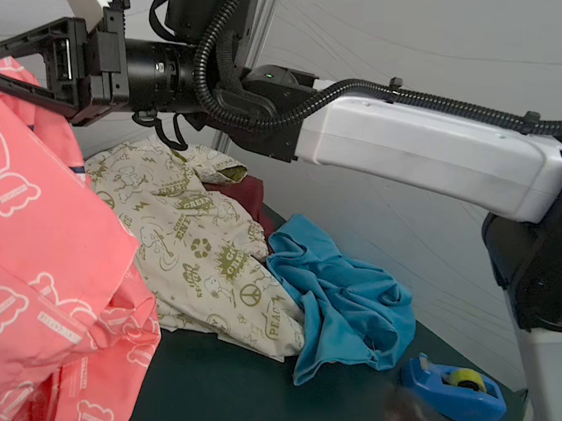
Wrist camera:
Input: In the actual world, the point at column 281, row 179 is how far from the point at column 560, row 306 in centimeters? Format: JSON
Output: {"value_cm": 67.2}
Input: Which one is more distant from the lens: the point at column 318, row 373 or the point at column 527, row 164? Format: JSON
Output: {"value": "point at column 318, row 373"}
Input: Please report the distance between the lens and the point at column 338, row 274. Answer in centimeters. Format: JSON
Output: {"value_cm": 77.7}
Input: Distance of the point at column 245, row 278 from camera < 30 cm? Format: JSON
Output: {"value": false}
